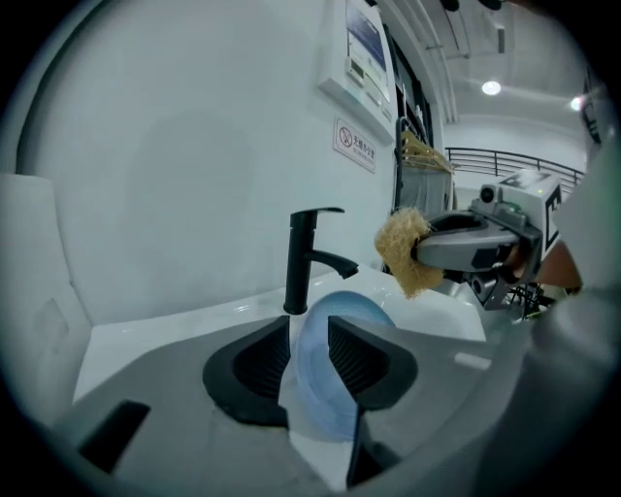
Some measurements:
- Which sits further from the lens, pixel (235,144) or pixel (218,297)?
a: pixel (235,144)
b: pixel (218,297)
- b
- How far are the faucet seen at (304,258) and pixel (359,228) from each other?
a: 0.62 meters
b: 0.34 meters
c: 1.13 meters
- b
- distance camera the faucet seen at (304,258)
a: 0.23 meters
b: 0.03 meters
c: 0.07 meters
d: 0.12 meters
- a
